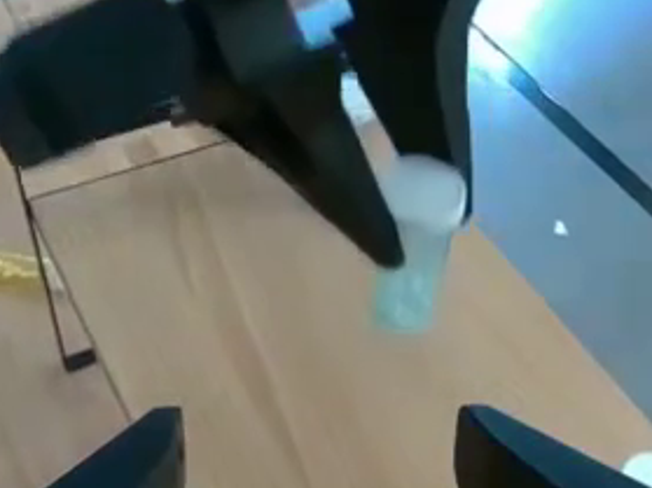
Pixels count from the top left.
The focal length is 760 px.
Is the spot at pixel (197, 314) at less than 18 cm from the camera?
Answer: no
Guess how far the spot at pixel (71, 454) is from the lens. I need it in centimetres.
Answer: Around 42.7 cm.
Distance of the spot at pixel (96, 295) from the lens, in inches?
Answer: The spot at pixel (96, 295) sits about 13.0 in away.
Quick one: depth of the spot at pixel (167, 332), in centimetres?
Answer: Depth: 32.3 cm.
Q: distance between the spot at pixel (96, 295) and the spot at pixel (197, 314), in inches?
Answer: That's roughly 1.8 in.
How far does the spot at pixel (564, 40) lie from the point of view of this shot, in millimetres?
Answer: 2404 mm, roughly.
